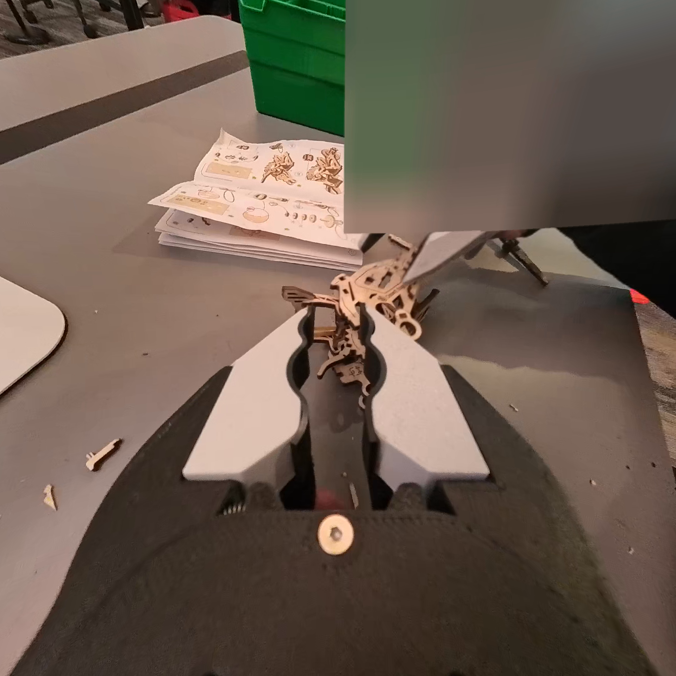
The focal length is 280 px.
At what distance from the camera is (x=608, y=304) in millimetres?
272

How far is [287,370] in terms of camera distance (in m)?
0.092

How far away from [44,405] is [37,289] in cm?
8.8

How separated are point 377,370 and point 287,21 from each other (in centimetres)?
38.2

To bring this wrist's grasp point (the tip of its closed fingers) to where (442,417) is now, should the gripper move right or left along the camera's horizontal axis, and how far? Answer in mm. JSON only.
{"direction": "right", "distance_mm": 28}

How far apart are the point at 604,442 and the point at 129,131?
50.8 cm

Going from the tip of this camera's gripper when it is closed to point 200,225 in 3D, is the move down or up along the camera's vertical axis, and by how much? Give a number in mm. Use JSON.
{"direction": "up", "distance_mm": 76}

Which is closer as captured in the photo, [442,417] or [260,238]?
[442,417]

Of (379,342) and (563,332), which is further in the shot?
(563,332)

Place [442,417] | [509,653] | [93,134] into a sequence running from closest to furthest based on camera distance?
[509,653] < [442,417] < [93,134]

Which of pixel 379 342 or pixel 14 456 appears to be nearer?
pixel 379 342

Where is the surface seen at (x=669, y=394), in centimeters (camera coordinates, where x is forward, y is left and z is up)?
(112.0, -130.7, -22.3)

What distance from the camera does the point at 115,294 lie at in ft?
0.645

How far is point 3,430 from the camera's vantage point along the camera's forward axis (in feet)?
0.477

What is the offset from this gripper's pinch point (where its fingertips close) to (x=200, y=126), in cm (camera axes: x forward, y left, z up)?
(17.6, 15.9, 22.9)

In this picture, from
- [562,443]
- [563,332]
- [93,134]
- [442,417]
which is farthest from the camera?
[93,134]

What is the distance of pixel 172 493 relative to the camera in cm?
5.9

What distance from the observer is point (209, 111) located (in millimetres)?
350

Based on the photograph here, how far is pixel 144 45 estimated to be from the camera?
1.393 feet

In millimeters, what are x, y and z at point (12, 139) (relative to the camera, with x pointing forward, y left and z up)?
(265, 305, 185)

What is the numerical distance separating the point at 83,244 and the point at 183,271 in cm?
7.8

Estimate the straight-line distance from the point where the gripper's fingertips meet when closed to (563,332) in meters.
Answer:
0.214

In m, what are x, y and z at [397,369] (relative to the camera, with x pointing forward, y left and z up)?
(0.092, -0.019, -0.010)

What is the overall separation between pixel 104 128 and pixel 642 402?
553 millimetres

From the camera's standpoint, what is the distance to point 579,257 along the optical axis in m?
0.308

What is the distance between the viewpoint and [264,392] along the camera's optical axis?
0.273 ft

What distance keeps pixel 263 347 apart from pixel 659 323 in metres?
1.996
